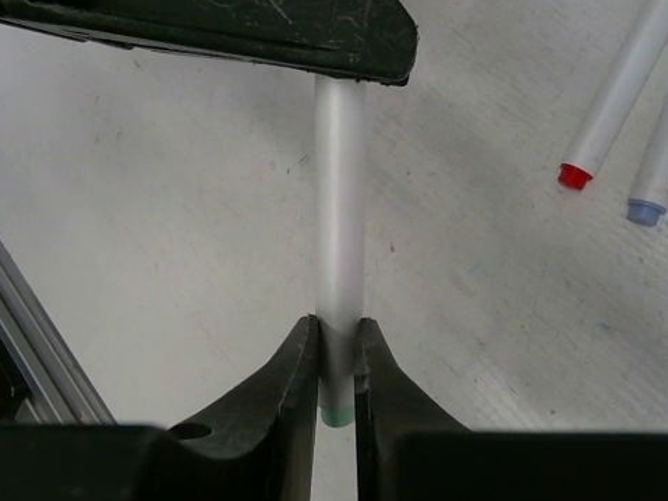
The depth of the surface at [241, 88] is 302 millimeters.
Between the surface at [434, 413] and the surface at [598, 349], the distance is 145 millimeters.
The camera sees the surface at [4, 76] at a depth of 426 millimeters.
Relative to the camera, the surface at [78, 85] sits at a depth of 378 millimeters.
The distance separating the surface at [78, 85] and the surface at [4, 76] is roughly 92 millimeters.
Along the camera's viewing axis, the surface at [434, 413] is 84 millimeters out.
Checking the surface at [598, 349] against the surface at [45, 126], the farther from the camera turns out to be the surface at [45, 126].
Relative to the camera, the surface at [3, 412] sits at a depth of 395 millimeters.
